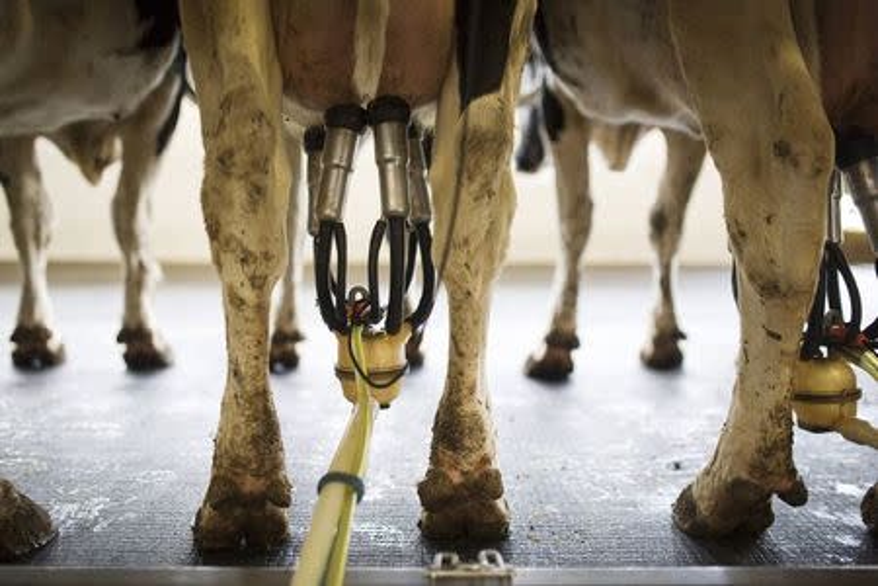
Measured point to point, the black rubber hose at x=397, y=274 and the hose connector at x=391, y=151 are 0.5 feet apart.
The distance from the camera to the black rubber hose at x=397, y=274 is 5.5 feet.
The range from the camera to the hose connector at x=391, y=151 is 5.6 feet.
